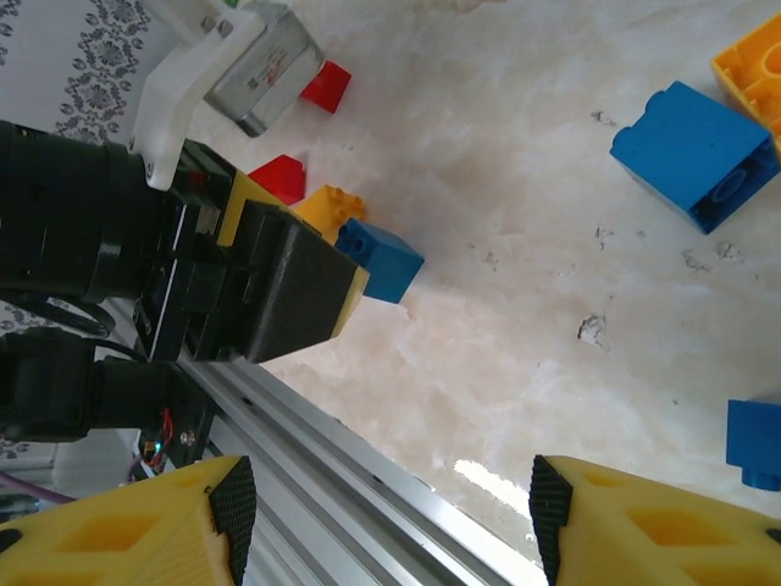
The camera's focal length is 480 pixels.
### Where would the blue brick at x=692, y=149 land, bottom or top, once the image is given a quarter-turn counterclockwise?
top

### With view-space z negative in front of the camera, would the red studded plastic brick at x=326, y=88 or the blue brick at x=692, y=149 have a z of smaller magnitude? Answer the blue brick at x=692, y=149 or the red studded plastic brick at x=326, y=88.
the blue brick

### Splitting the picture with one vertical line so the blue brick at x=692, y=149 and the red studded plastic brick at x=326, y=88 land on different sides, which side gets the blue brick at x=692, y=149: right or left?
right

